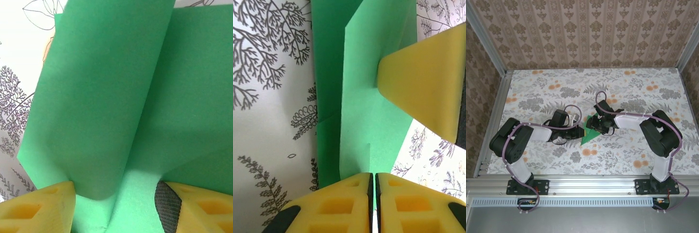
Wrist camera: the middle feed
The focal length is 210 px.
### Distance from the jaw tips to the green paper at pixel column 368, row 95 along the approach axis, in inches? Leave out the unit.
0.9

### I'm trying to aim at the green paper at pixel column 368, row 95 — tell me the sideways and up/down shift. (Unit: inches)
0.1 to the left, then 1.3 up

